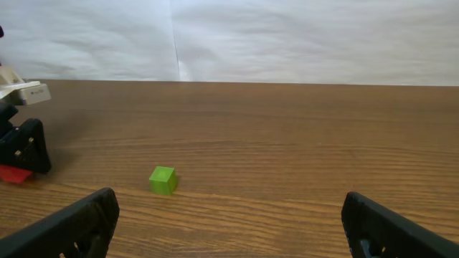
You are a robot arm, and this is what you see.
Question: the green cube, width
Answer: ~37 mm.

